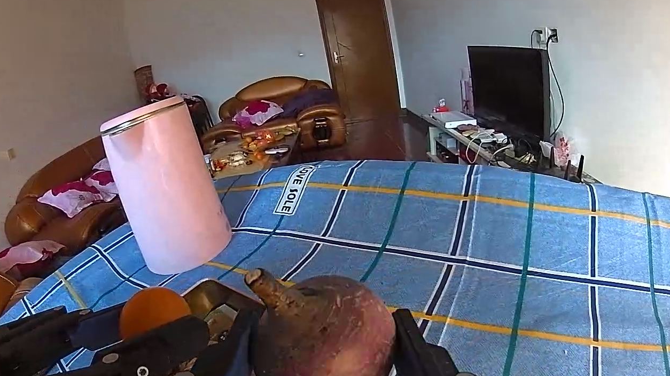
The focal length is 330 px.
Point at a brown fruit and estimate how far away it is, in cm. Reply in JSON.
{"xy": [325, 346], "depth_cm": 8.6}
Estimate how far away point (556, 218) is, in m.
0.285
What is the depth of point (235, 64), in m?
3.758
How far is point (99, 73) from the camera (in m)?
2.916
